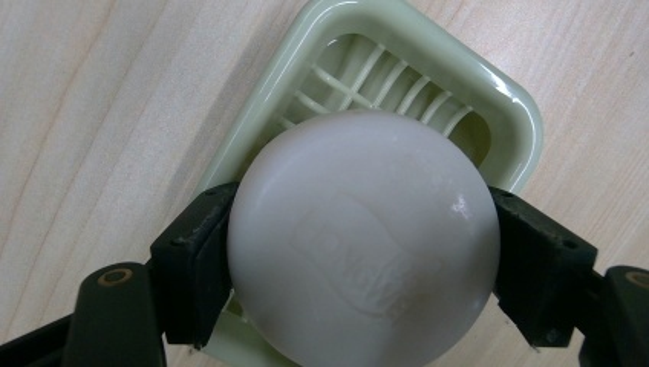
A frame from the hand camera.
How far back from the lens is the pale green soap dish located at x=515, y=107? Roughly 10.0 cm.
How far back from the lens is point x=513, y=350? Roughly 15.2 cm.
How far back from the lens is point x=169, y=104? Roughly 12.0 cm.
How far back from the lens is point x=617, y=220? Roughly 14.3 cm.
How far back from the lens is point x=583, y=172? Roughly 13.8 cm.
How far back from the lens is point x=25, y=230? Roughly 12.5 cm.
